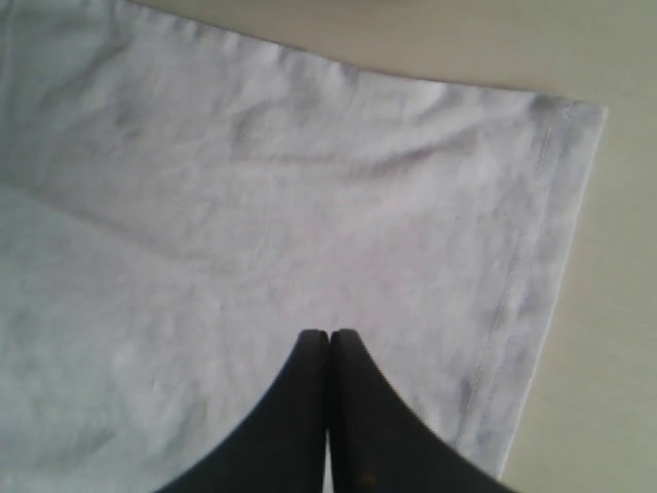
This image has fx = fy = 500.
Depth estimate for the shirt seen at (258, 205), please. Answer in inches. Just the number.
9.1
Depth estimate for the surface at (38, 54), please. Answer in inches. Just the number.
9.7
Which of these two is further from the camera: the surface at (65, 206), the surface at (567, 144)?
surface at (65, 206)
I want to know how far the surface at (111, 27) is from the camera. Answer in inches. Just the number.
9.5
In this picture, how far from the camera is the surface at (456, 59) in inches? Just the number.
8.5
